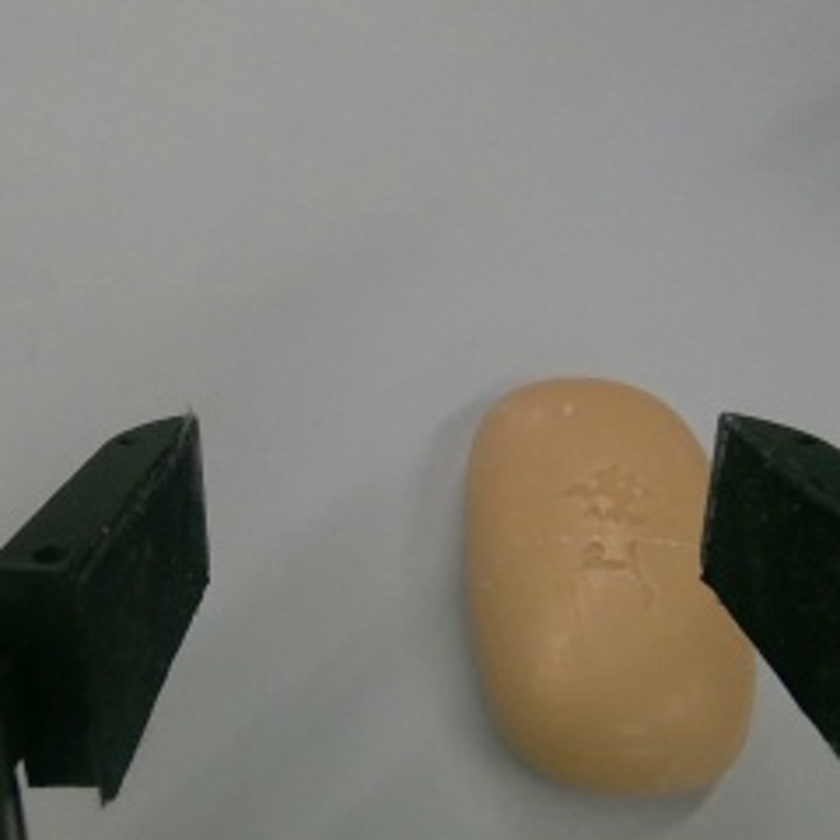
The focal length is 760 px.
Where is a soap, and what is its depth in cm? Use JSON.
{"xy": [607, 582], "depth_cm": 14.4}
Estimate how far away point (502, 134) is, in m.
0.257
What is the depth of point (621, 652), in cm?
13.8
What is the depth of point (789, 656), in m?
0.083
